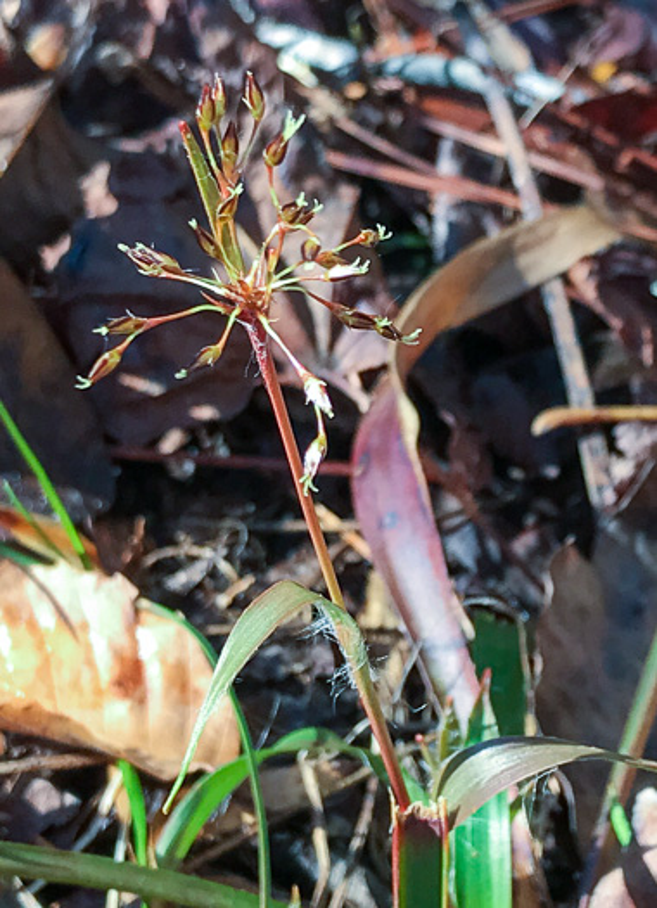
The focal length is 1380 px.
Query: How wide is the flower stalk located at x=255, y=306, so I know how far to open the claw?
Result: 3.1 cm.
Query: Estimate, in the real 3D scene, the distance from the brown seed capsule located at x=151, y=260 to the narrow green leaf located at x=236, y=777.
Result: 6.7 cm.
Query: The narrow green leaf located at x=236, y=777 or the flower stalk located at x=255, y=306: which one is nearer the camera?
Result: The flower stalk.
